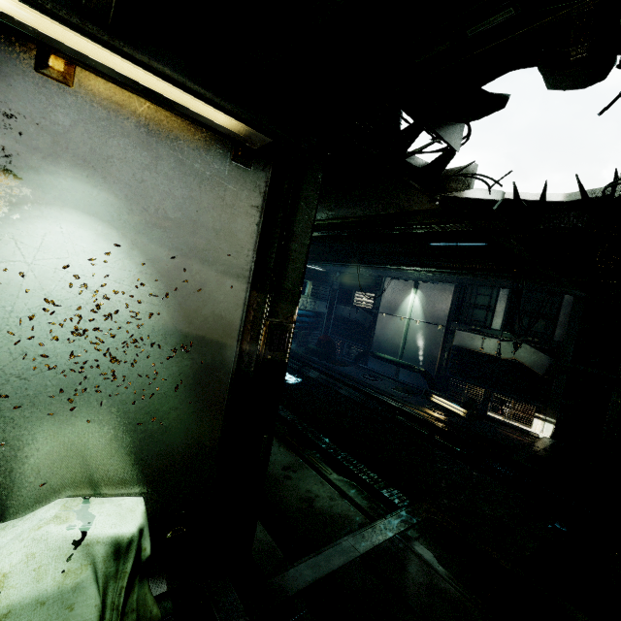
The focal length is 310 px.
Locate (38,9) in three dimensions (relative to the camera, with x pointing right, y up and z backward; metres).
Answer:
(-1.06, 1.18, -1.21)

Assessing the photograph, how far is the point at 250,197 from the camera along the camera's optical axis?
2.22 m

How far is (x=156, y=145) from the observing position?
181 centimetres

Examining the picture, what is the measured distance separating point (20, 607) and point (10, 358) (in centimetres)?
106

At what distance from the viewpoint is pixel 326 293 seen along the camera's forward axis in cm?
1720

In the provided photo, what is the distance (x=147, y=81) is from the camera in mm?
1612

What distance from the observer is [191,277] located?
2.05 metres

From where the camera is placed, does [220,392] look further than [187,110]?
Yes

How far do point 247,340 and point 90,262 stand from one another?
1113 mm

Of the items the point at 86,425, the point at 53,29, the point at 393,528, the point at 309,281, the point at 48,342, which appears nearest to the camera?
the point at 53,29

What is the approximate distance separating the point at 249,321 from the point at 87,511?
4.55 ft

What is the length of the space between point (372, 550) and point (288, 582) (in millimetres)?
1125

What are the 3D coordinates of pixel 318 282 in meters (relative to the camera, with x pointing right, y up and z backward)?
(0.45, 1.51, -17.00)

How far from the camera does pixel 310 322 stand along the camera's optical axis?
16.9 metres

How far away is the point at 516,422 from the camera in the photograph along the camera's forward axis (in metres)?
10.1

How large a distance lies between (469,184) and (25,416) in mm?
4307

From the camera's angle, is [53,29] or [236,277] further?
[236,277]

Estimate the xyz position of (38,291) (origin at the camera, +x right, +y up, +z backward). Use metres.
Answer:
(-1.40, 0.10, -1.59)

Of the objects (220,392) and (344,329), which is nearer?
(220,392)

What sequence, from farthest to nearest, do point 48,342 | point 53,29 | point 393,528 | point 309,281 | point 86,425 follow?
1. point 309,281
2. point 393,528
3. point 86,425
4. point 48,342
5. point 53,29

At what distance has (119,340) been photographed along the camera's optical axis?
1.86 metres

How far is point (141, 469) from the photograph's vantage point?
6.74ft

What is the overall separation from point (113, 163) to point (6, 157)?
1.41 feet
